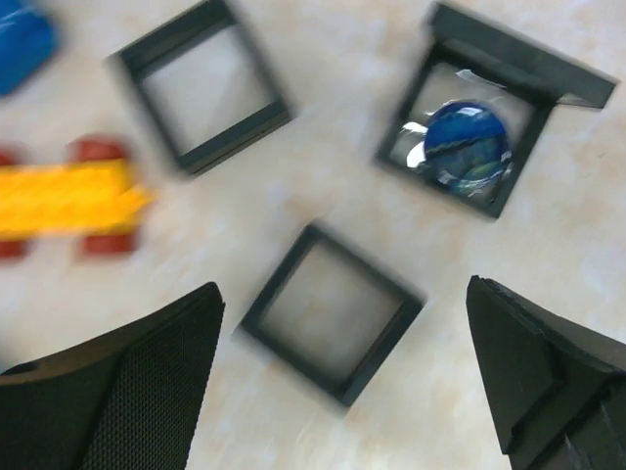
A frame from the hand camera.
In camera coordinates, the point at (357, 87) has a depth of 22.3 centimeters.
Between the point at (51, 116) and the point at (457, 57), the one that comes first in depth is the point at (457, 57).
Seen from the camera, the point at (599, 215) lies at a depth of 20.5 centimeters.
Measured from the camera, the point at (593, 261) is 20.5 centimeters away.
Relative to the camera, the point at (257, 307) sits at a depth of 21.7 centimeters.
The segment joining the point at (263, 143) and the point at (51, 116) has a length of 12.4 centimeters.
